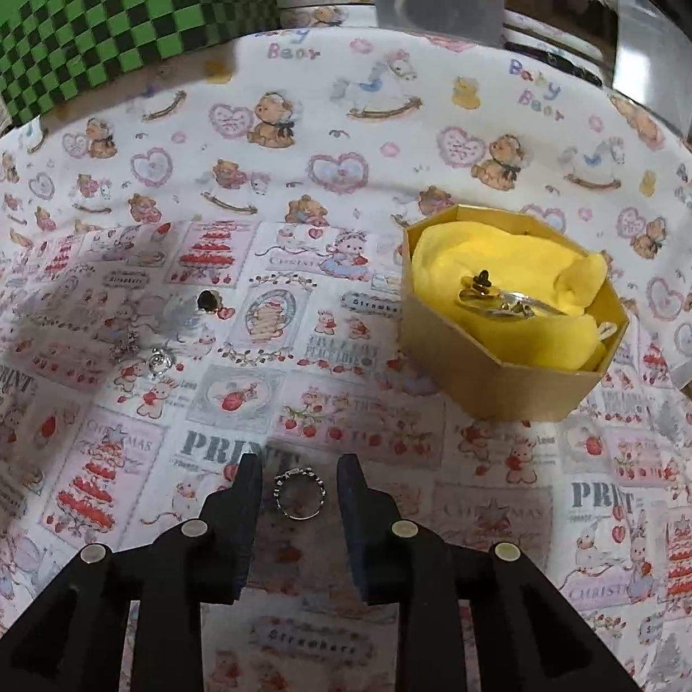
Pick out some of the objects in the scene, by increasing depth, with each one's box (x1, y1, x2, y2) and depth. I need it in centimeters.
yellow cloth: [412, 221, 607, 371], 15.5 cm
silver ring: [147, 347, 176, 380], 17.3 cm

